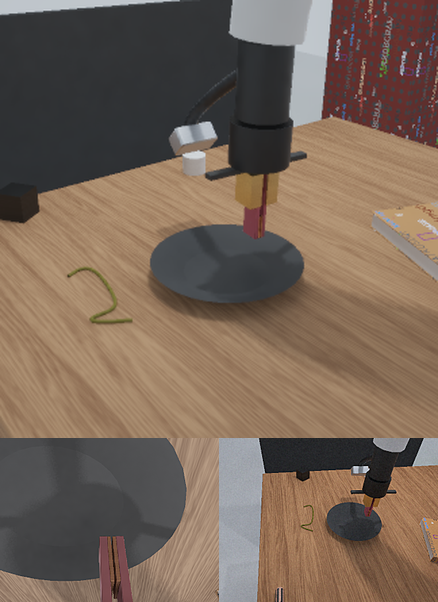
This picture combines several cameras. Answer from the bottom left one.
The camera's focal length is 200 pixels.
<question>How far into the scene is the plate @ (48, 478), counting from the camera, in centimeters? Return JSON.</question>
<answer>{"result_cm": 12.0}</answer>
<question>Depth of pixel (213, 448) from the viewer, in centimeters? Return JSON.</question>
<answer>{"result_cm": 11.8}</answer>
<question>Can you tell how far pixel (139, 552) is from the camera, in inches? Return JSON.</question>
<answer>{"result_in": 6.4}</answer>
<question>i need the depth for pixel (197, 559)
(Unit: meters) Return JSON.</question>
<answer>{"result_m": 0.207}</answer>
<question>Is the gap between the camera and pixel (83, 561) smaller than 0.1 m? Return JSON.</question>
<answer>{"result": false}</answer>
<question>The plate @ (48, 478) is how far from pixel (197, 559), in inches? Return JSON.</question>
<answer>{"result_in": 6.4}</answer>
